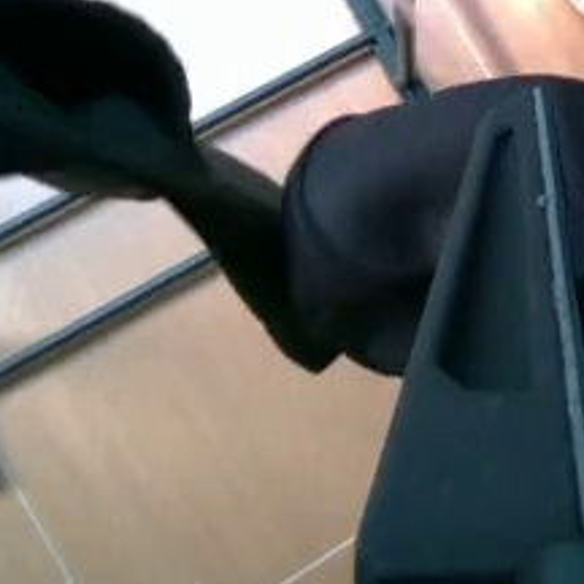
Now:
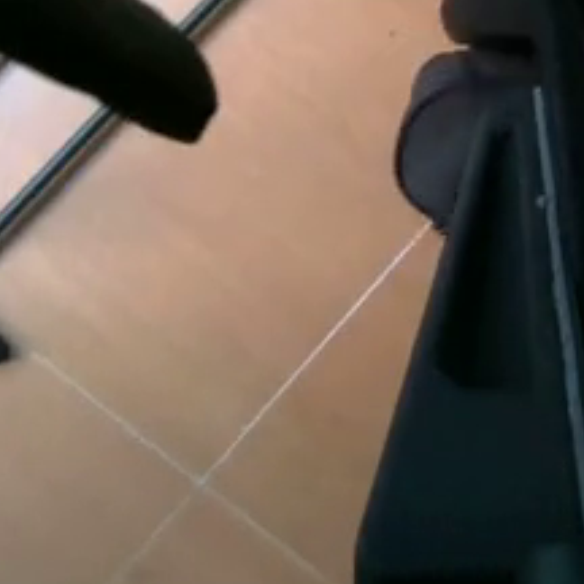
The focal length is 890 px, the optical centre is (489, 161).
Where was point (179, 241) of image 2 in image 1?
[202, 417]
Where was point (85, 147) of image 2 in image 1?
[149, 299]
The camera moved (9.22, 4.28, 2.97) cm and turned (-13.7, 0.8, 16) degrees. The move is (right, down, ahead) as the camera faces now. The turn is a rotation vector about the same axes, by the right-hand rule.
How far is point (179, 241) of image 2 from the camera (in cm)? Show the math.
Match in image 1: (202, 417)
Lens distortion: small
Corrected for the turn = (202, 417) rotated by (13.7, -0.8, -16) degrees = (252, 268)
Shift in x = 252 - 179 = 73 px
Pixels from centre = 252 - 489 = -237 px
Depth = (focal length × move right - pixels from centre × move ahead) / shift = (890 × 9.22 - (-237) × 2.97) / 73 = (8205.8 - (-703.89)) / 73 = 8909.69 / 73 = 122.1 cm
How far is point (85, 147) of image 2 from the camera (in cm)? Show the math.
Match in image 1: (149, 299)
Lens distortion: small
Corrected for the turn = (149, 299) rotated by (13.7, -0.8, -16) degrees = (163, 177)
Shift in x = 163 - 85 = 78 px
Pixels from centre = 163 - 489 = -326 px
Depth = (focal length × move right - pixels from centre × move ahead) / shift = (890 × 9.22 - (-326) × 2.97) / 78 = (8205.8 - (-968.22)) / 78 = 9174.02 / 78 = 117.6 cm
